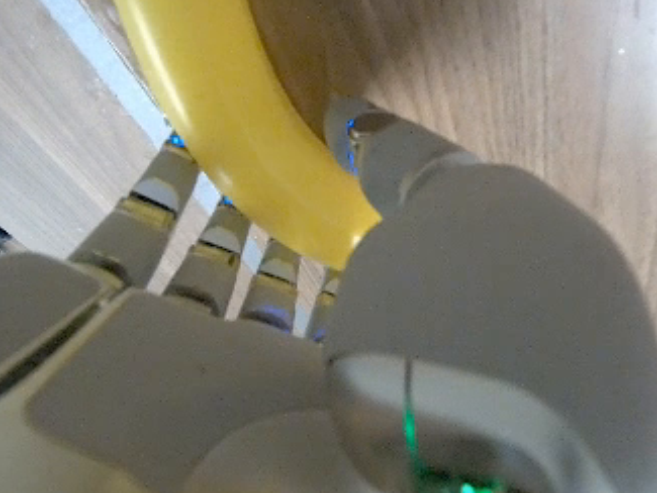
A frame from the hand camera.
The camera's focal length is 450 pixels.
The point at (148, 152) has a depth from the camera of 21 cm.
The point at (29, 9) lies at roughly 17 cm from the camera.
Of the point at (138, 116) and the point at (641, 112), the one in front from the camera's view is the point at (641, 112).
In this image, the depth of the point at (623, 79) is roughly 11 cm.
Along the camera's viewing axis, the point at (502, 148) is 14 cm out.
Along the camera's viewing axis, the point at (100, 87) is 19 cm out.
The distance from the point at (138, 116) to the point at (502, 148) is 15 cm.
